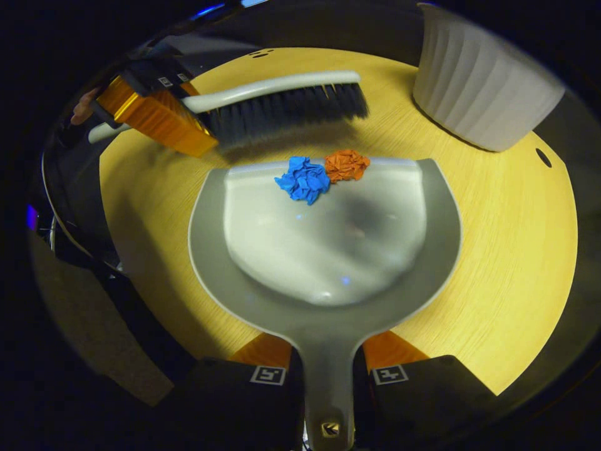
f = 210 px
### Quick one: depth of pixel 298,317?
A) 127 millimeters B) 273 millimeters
A

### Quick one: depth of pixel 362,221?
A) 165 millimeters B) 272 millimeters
A

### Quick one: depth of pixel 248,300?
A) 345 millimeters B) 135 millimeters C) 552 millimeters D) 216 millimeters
B

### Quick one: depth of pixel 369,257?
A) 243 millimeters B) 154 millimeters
B

